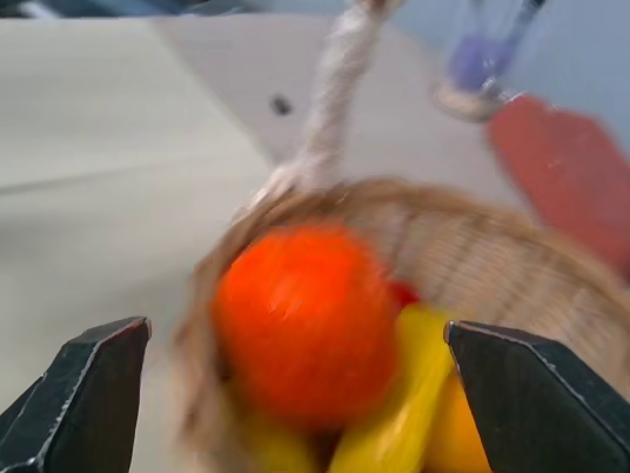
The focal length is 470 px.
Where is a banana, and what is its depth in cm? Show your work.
Pixel: (375, 470)
Endpoints: (357, 423), (425, 444)
Size in the image = √((425 − 357)² + (444 − 423)²) = 71 px
Actual size ≈ 2.6 cm
Distance from the camera = focal length × actual size / size in the image = 470 × 2.6 / 71 = 17.2 cm
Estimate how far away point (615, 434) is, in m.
0.060
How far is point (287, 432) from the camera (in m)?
0.171
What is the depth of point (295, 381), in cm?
15.3
